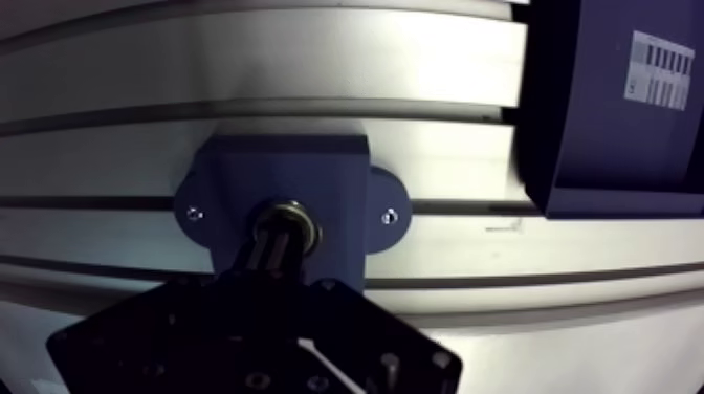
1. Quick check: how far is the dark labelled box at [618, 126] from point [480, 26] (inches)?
3.6
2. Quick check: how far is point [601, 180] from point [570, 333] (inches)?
4.4
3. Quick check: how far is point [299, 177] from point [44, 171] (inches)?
6.4
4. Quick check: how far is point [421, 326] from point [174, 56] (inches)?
8.0
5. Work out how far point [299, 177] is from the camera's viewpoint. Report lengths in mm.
172
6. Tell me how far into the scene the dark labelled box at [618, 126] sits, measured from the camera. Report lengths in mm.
171
